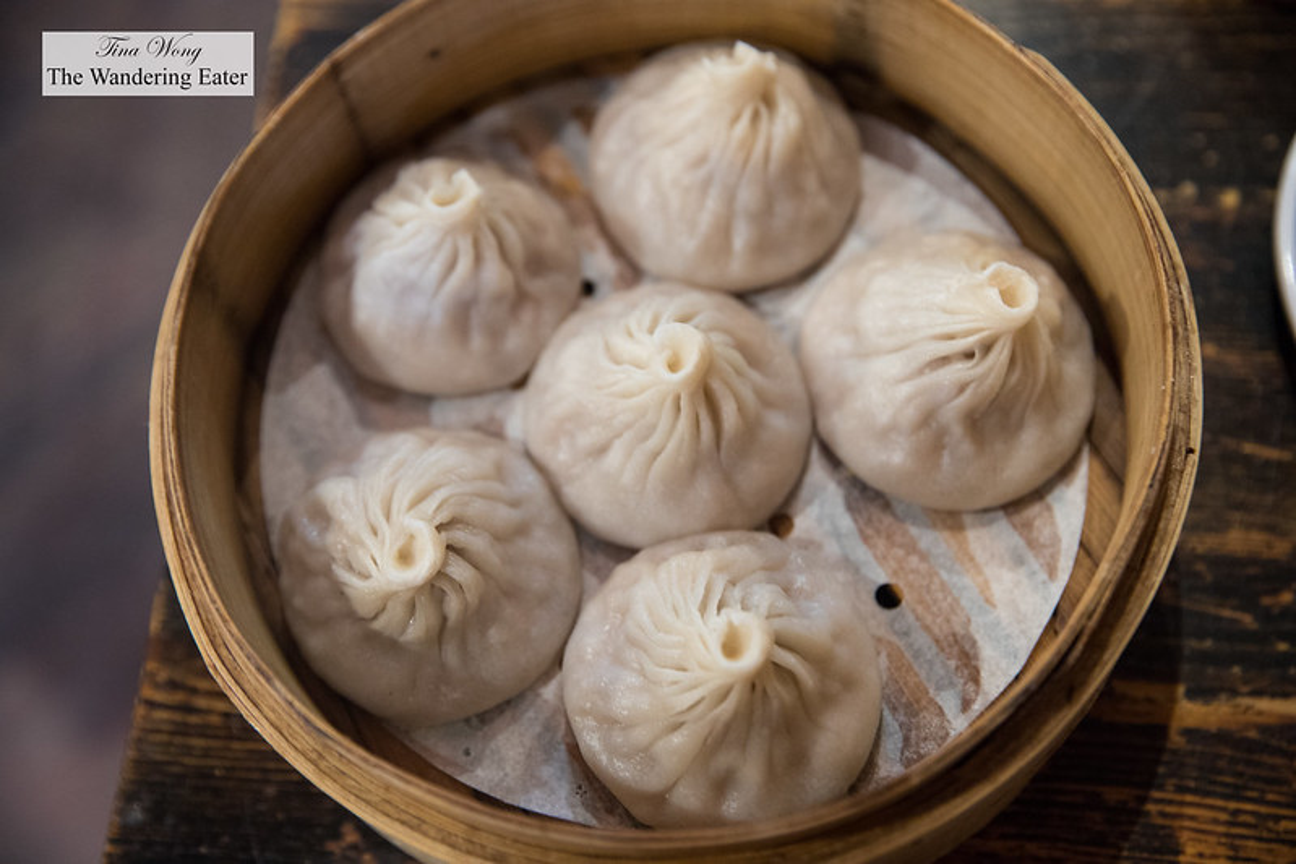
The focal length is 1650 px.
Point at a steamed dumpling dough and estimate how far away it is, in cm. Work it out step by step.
Position in the image: (722, 681)
Edges: (563, 701), (875, 662)
Apparent size = √((875 − 563)² + (701 − 662)²) = 314 px
True size ≈ 5.8 cm
Depth = focal length × true size ÷ apparent size = 1650 × 5.8 ÷ 314 = 30.5 cm
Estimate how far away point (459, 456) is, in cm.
32.6
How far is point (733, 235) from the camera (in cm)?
34.9
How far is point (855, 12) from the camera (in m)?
0.34
